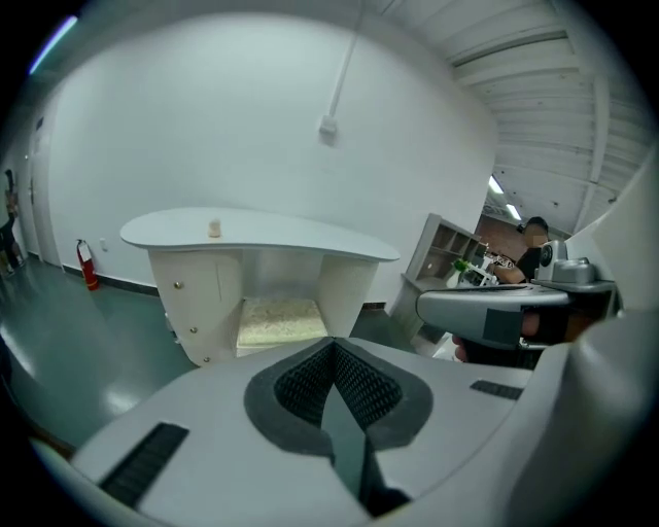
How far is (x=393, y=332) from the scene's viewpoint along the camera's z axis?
135.7 centimetres

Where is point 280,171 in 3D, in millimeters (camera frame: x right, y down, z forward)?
(-308, -550, 821)

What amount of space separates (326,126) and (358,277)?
896 millimetres

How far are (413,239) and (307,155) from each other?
1.13 meters

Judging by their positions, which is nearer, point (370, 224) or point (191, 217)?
point (191, 217)

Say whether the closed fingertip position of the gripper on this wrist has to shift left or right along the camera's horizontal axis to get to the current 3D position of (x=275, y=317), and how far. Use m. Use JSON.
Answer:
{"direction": "left", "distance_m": 0.240}

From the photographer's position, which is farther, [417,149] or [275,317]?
[417,149]

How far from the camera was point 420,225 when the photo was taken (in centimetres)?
130.8

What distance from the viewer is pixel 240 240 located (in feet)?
1.33

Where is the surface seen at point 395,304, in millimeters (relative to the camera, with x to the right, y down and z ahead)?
(697, 447, 1608)

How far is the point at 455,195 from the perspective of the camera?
1.28 metres

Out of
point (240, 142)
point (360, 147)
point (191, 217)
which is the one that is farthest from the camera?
point (360, 147)

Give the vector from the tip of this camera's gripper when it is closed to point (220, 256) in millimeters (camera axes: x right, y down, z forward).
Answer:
(-384, -76, 350)

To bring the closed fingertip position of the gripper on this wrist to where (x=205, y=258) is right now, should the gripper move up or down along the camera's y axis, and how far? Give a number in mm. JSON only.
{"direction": "up", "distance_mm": 68}

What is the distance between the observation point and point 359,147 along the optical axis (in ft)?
2.89

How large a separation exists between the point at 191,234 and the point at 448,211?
1939 millimetres

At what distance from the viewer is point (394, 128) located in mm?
868

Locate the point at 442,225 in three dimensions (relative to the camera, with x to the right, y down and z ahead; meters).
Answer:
(1.091, -0.375, 1.337)

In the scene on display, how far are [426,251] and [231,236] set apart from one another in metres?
1.48

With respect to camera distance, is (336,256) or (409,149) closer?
(336,256)

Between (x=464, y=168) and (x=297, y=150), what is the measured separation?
5.475 ft

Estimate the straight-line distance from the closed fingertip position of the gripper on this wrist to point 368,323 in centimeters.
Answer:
142.8

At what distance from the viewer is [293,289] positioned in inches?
45.66

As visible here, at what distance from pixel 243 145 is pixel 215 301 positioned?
2.767 feet

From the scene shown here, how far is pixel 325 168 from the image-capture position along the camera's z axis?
2.913ft

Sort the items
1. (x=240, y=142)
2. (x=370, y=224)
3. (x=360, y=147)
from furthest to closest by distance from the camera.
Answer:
(x=370, y=224)
(x=360, y=147)
(x=240, y=142)

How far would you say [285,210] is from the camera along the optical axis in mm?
933
